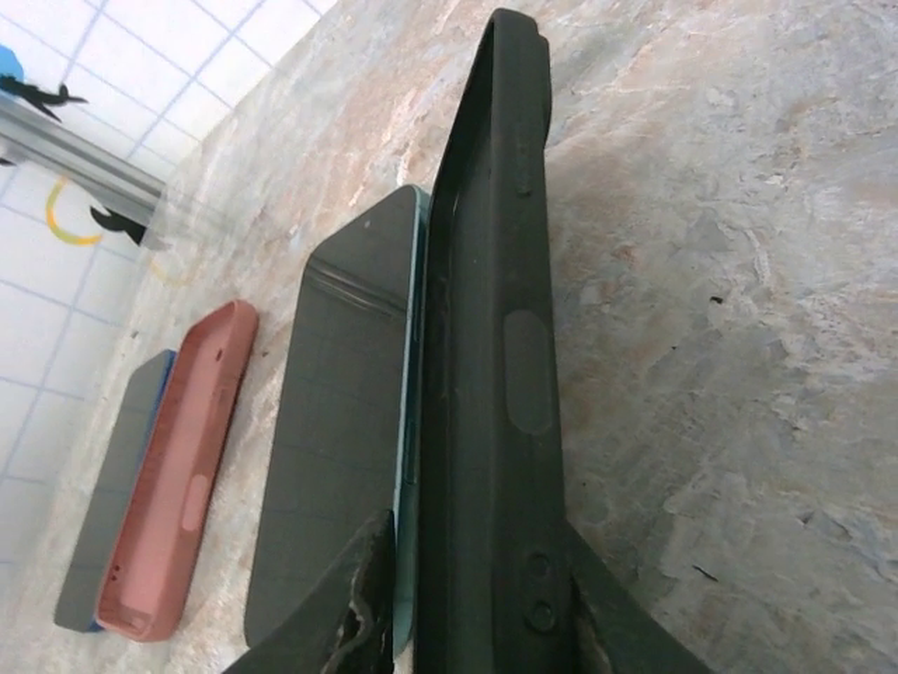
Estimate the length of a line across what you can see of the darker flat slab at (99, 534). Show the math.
Actual size ≈ 14.5 cm
Opposite edges: (74, 629), (147, 361)
Size in the image = √((147 - 74)² + (629 - 361)²) = 278 px
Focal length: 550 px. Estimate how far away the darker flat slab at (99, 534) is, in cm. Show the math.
Distance = focal length · actual size / size in the image = 550 · 14.5 / 278 = 28.7 cm
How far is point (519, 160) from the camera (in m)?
0.093
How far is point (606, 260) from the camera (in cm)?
13.3
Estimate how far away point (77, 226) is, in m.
0.584
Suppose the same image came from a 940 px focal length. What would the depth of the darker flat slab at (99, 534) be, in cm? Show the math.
Distance = focal length · actual size / size in the image = 940 · 14.5 / 278 = 49.0 cm
